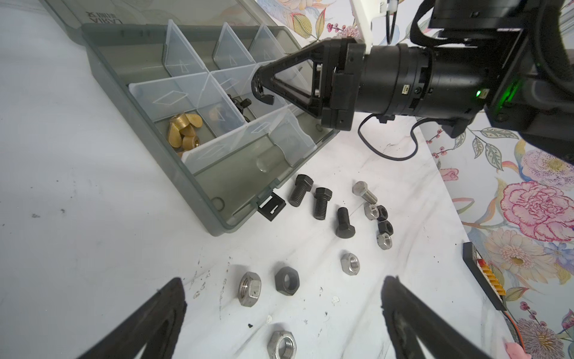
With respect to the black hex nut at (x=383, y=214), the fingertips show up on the left side of the frame.
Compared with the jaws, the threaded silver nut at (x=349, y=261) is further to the right in the image.
